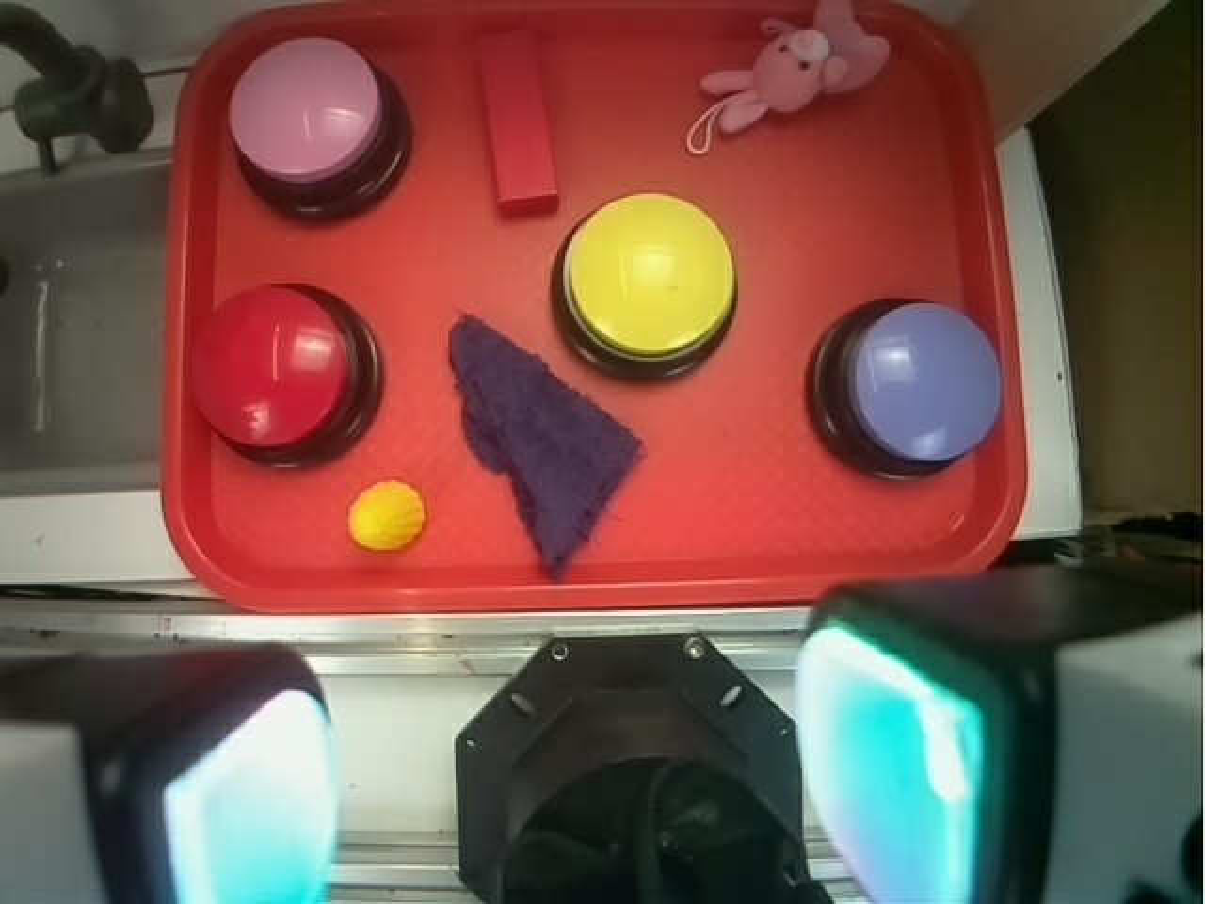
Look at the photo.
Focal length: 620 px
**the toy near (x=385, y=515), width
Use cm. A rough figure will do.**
~3 cm

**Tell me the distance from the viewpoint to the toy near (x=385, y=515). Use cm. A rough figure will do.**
~26 cm

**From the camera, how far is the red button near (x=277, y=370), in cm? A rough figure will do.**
~26 cm

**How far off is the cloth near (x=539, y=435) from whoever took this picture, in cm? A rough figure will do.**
~28 cm

